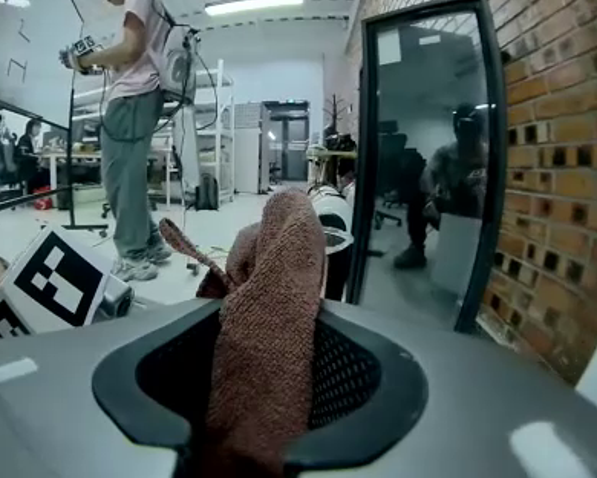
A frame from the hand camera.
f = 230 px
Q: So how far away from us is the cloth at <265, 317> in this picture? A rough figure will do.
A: ~92 mm
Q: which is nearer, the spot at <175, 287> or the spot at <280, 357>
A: the spot at <280, 357>
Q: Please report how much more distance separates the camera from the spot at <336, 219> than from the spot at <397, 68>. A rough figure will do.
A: ~596 mm
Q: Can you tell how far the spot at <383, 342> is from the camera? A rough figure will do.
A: ~78 mm
